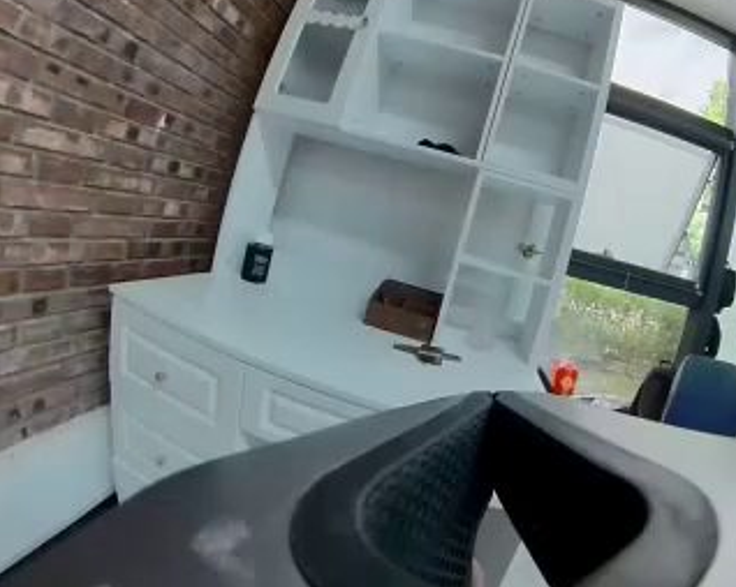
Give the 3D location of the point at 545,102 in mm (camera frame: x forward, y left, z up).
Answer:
(899, -539, 607)

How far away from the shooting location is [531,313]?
97.1cm

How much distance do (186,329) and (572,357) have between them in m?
1.52

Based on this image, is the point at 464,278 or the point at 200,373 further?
the point at 464,278

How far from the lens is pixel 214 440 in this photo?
0.73 m

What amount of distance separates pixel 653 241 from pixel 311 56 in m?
1.62

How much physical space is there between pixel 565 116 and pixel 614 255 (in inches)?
29.35

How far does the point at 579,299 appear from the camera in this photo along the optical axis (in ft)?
4.60

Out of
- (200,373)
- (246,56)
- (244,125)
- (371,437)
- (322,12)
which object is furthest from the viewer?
(244,125)

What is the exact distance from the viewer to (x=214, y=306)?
85.0 centimetres

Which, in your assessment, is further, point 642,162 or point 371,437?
point 642,162

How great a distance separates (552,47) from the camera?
87.4 cm

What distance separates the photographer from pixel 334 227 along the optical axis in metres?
1.26

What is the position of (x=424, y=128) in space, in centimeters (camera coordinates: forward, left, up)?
(105.9, -16.5, 54.1)

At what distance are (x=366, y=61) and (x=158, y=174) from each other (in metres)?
0.64

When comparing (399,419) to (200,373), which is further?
(200,373)

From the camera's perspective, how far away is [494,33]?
3.006ft

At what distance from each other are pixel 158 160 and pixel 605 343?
1842 mm

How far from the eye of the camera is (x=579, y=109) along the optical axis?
84.0 centimetres

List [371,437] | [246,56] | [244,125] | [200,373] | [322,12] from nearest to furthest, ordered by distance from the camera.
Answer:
[371,437] → [200,373] → [322,12] → [246,56] → [244,125]

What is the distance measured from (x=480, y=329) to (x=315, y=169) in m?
0.80

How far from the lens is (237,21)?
0.86 meters

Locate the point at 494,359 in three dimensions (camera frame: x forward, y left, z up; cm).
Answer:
(88.7, -32.0, -18.3)
